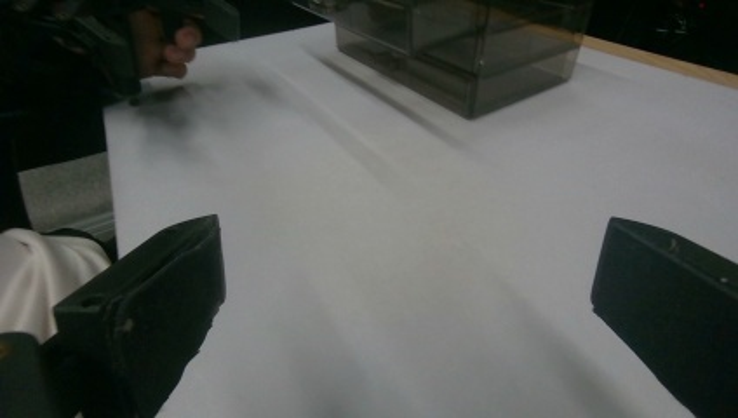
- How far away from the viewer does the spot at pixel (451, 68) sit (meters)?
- 0.312 meters
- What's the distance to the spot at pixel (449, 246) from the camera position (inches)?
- 8.4 inches
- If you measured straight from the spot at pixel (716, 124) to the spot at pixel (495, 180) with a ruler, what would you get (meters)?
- 0.200 meters
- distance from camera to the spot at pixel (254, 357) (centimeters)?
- 16.9 centimeters
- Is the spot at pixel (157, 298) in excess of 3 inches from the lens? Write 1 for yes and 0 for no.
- 0
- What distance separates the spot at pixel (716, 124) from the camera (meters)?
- 0.299 meters
